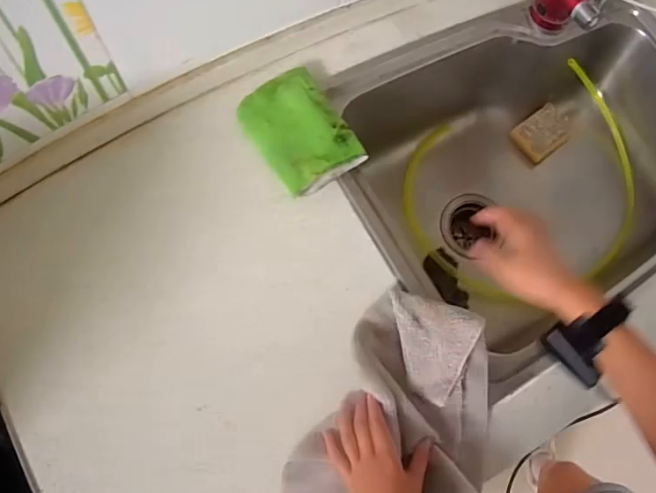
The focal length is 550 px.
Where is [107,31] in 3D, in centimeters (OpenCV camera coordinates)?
(-43.6, -41.9, 94.8)

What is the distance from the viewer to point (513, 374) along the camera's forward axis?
1.843 feet

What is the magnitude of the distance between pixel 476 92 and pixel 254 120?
16.15 inches

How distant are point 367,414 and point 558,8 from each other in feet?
1.886

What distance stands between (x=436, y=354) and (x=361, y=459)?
13.4 centimetres

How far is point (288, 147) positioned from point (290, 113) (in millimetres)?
47

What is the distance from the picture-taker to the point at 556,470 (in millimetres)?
775

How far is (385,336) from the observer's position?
1.865 feet

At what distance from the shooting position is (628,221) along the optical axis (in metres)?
0.823

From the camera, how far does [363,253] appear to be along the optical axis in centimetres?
61.4

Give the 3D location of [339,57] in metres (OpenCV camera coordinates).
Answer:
(0.014, -0.252, 0.697)

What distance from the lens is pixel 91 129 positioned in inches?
24.73

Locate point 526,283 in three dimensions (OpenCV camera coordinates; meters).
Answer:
(0.173, 0.033, 0.453)

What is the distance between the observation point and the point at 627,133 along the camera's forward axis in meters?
0.849

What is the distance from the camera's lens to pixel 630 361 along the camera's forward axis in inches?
14.78

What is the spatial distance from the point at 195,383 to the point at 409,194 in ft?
1.509

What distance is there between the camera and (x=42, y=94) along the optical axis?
54.3 centimetres

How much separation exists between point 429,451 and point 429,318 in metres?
0.140
